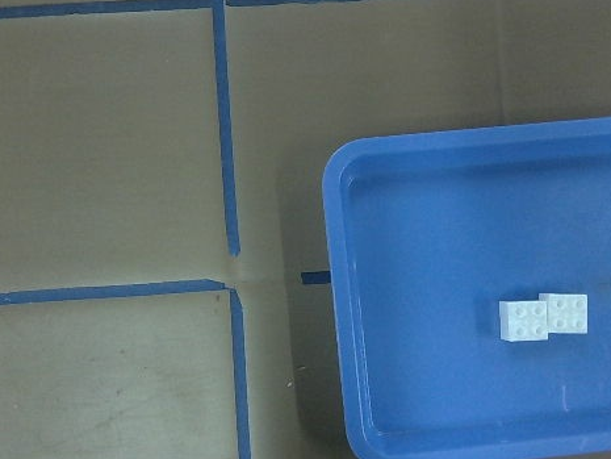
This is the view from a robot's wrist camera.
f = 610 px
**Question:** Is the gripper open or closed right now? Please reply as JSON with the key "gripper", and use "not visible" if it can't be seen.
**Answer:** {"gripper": "not visible"}

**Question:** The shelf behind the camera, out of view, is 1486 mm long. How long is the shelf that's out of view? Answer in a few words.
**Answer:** 1486 mm

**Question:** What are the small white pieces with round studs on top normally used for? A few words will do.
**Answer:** Building toy structures

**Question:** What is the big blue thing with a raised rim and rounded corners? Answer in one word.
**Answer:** Tray

**Question:** What's the spatial distance between the point at column 243, row 7 and the tray at column 376, row 197 (centimeters)? No need to be exact. Digits only.
**Answer:** 20

